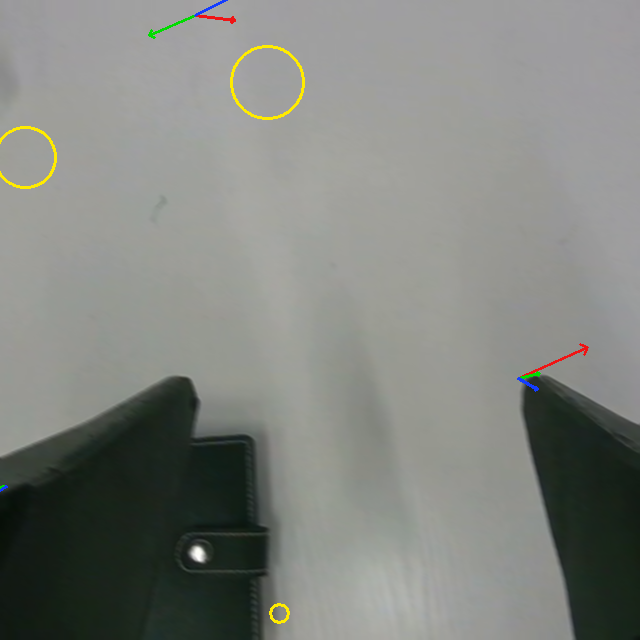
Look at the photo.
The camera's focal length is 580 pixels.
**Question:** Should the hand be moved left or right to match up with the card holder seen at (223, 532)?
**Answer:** left

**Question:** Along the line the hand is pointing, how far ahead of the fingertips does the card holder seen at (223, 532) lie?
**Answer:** 1.2 cm

